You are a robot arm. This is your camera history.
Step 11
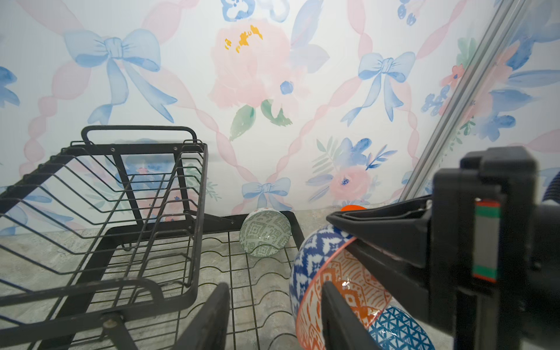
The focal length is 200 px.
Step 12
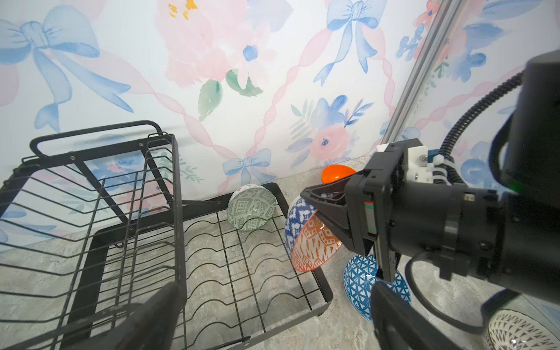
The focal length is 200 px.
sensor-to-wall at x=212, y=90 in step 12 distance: 41.7 cm
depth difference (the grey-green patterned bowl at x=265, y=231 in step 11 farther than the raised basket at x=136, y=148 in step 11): 15.8 cm
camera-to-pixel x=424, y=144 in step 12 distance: 60.2 cm
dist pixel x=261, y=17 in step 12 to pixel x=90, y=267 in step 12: 54.1 cm
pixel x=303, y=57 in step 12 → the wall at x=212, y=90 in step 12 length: 21.5 cm
